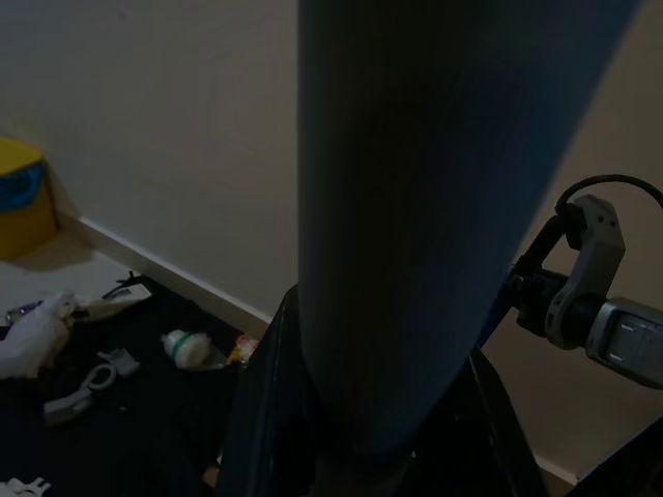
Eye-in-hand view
Determine the distance from the spot at (388, 460) to the spot at (149, 380). Use centimetres. Just the number.
95.6
Which is at a greater distance from the camera, the spot at (328, 26) or the spot at (149, 380)?
spot at (149, 380)
Say how far the spot at (359, 179) is from the spot at (402, 238). Use centimetres. Just the number.
1.0
How far does the camera sit from the spot at (359, 179) in centimetres? Just the number.
5.3
Estimate the camera's range to the spot at (339, 188). Use centimetres. Just the number.
5.4
In this picture, how far from the camera is the spot at (378, 440) in centimetres? Just the number.
6.8
What's the z-distance of the spot at (402, 238) from the camera in centimetres? Just the number.
5.5
